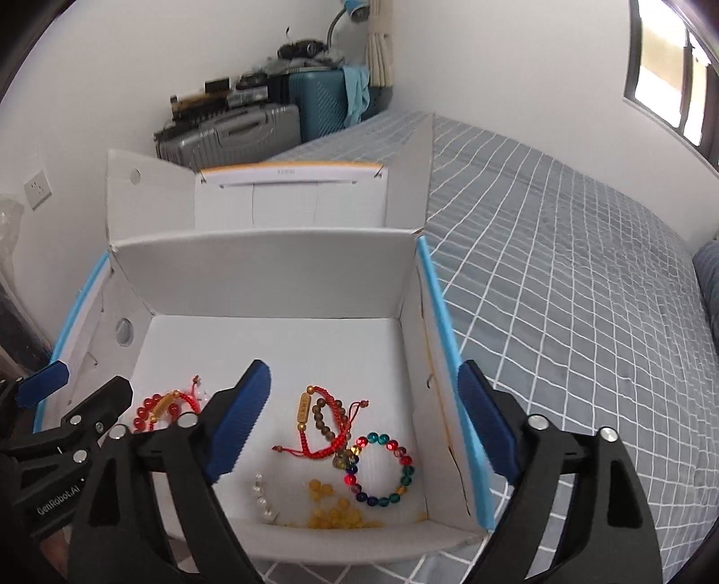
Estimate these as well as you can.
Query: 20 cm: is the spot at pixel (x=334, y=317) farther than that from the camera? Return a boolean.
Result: True
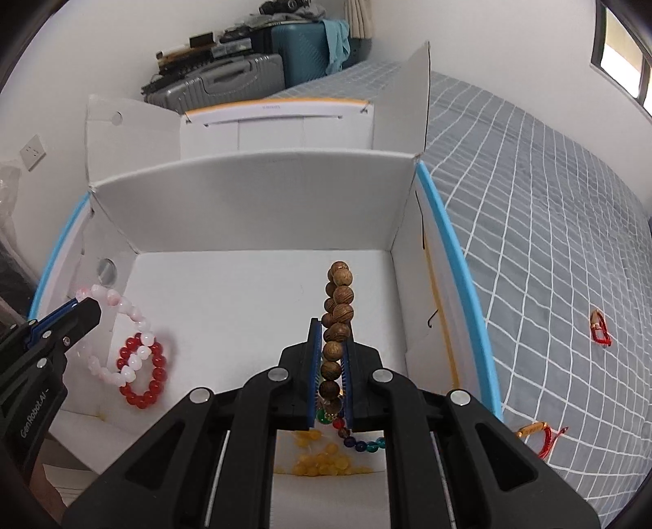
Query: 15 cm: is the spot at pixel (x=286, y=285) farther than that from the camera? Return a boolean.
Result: True
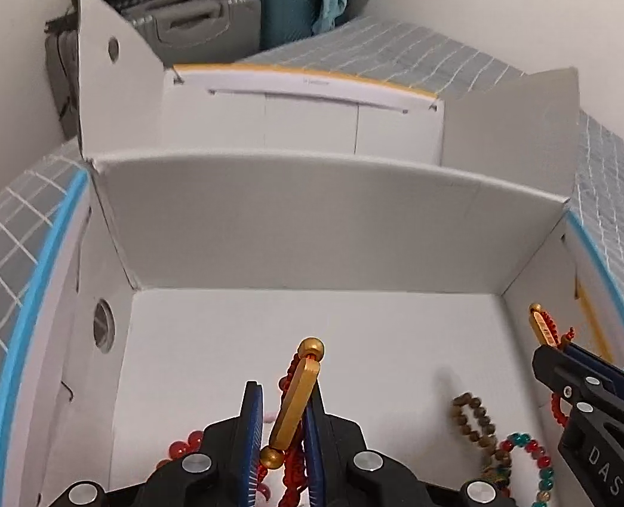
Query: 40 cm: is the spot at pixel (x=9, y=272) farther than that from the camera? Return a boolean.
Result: False
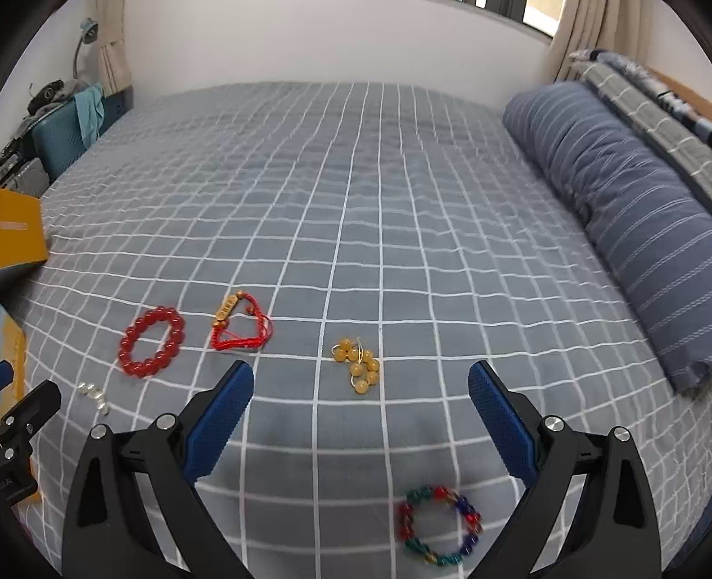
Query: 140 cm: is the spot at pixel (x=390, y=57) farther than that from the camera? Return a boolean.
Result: False
